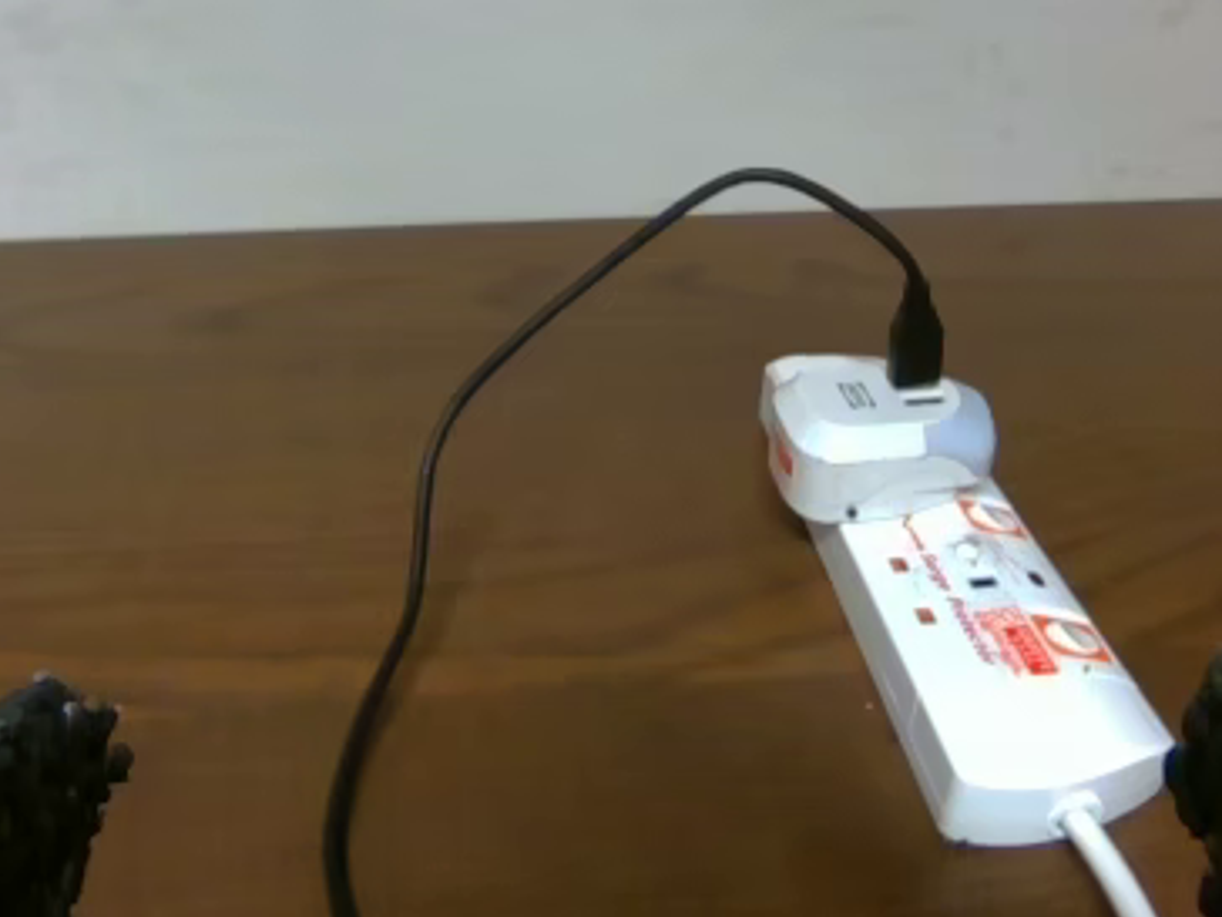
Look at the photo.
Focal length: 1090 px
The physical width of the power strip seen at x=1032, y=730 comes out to 6.3 cm.
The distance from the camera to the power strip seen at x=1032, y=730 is 27.8 cm.
